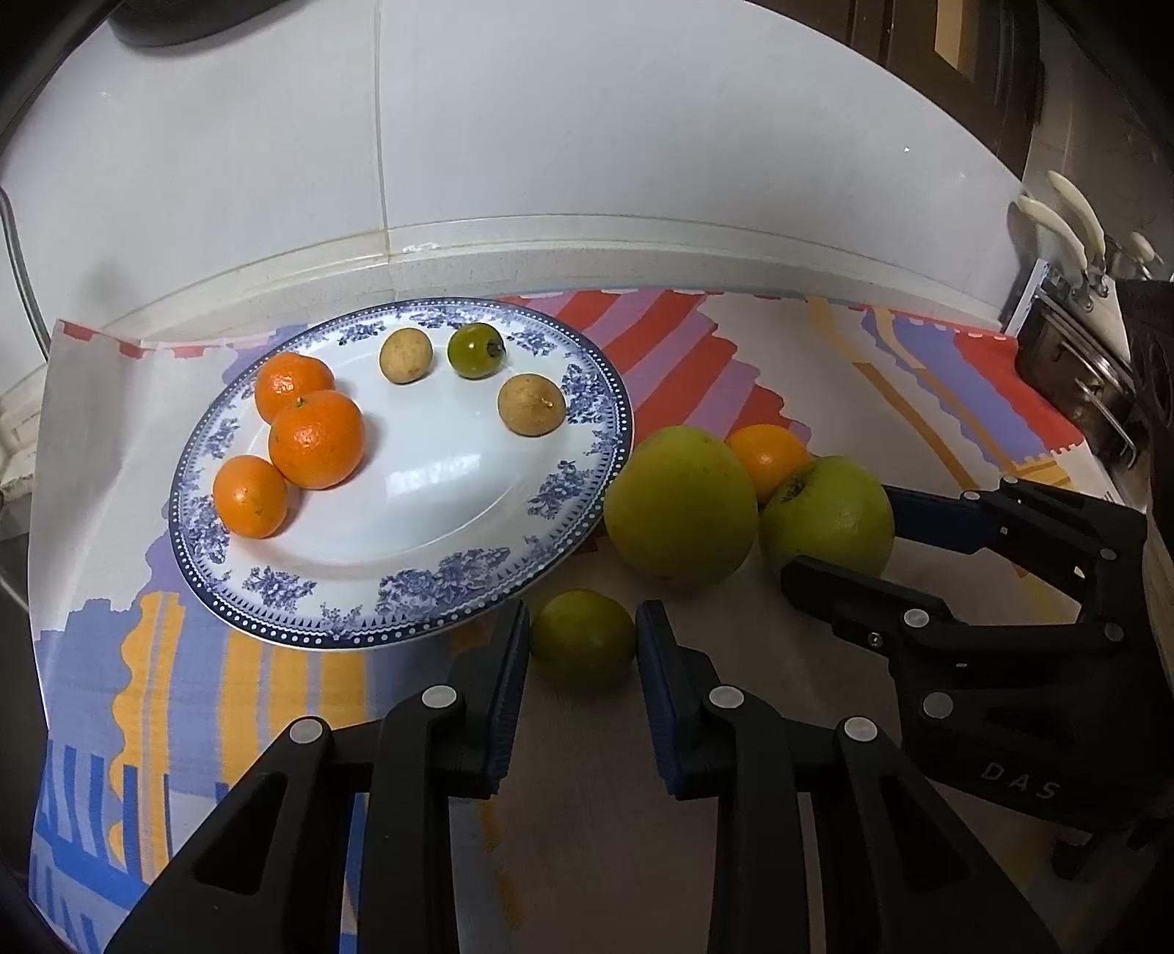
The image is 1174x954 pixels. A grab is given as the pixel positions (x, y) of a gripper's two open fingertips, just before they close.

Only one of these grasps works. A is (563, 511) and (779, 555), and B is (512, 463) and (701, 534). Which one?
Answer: A

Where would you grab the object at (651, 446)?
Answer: [[579, 495], [773, 574]]

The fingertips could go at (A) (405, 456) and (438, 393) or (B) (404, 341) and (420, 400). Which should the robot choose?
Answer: B

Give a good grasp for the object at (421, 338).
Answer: [[375, 351], [437, 396]]

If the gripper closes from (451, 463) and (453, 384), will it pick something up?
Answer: No

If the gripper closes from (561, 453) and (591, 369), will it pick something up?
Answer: No

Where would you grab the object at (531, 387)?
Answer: [[501, 375], [548, 454]]

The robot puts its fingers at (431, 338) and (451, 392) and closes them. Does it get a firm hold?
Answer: No

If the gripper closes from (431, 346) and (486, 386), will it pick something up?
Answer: No

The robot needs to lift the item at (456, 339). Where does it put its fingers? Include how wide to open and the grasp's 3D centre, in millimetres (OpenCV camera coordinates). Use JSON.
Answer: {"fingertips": [[435, 383], [500, 328]], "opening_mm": 59, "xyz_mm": [-55, -72, 209]}

